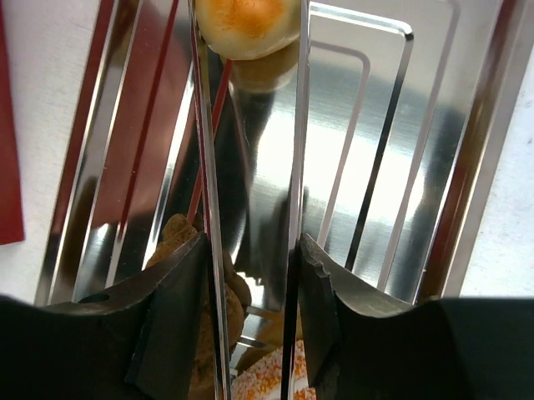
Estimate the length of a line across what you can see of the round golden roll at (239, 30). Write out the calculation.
Real span ~ 5.4 cm
Edge pixels: (200, 30), (299, 30)
Span in pixels = 299 - 200 = 99 px
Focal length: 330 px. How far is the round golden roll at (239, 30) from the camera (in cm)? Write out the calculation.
Distance = focal length * real span / span in pixels = 330 * 5.4 / 99 = 18.0 cm
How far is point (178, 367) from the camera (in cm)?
9.8
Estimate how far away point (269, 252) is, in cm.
21.4
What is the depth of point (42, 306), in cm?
22.9
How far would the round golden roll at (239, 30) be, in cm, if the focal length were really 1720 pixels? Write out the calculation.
Distance = focal length * real span / span in pixels = 1720 * 5.4 / 99 = 93.8 cm
